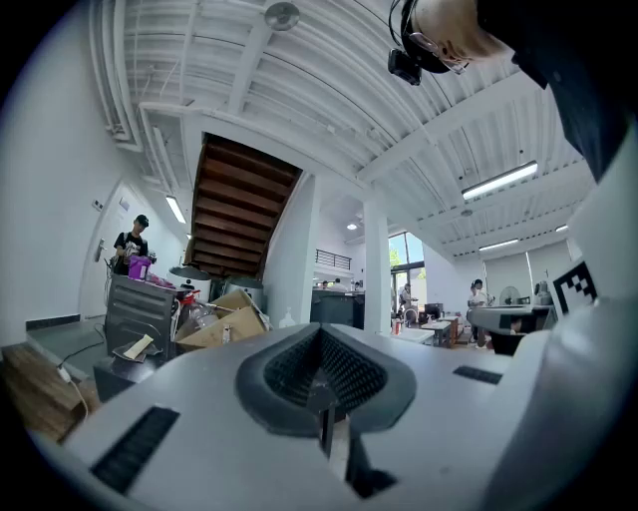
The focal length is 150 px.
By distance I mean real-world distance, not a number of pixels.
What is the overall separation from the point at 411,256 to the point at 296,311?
6.33 m

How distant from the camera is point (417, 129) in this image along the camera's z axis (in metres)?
1.18

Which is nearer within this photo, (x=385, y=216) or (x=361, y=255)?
(x=385, y=216)

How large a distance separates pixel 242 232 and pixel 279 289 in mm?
1094

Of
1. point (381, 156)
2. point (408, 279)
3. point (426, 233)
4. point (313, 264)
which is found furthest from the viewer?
point (408, 279)

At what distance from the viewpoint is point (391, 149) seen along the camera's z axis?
57.55 inches

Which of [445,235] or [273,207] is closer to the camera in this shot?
[273,207]

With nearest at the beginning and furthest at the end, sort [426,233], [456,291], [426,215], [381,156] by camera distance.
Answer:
[381,156], [426,215], [426,233], [456,291]

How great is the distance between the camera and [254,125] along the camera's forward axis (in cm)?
109.6

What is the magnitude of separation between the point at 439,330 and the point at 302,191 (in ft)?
10.22

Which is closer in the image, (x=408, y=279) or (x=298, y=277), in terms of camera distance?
(x=298, y=277)

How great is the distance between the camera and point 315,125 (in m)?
1.30

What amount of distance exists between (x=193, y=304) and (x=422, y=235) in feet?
13.14

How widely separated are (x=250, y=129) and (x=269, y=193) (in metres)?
0.89

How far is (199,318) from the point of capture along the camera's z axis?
0.83 metres

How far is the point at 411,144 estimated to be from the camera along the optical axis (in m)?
1.25

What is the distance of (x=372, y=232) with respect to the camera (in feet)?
6.20

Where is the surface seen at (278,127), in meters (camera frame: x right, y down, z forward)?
(-0.421, -1.304, 1.258)

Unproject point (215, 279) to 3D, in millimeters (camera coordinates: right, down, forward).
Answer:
(-1830, 468, 2336)

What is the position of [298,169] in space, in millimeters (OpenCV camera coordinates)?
(-275, -1112, 1822)

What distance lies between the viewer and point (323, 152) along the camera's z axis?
1545 millimetres

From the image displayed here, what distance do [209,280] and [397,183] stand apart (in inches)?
113.45

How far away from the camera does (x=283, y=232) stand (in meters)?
2.31
